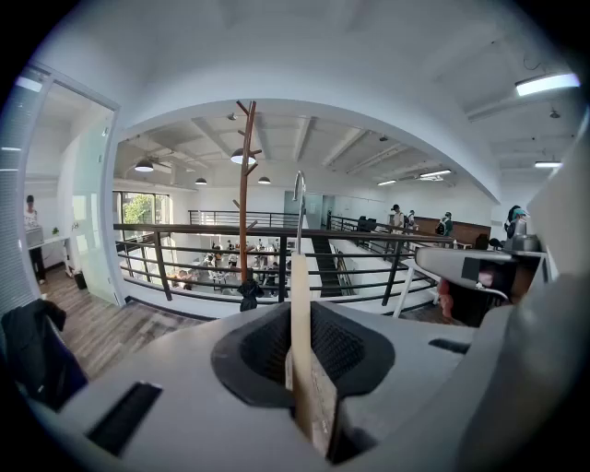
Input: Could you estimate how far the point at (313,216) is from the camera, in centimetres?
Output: 739.9 cm.
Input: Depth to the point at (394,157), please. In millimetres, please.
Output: 4256 mm.
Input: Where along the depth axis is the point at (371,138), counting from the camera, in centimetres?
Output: 355.2 cm.
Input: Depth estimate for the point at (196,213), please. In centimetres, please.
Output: 637.9 cm.
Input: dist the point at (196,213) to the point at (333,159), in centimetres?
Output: 715.6 cm.
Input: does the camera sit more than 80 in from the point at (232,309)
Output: No.
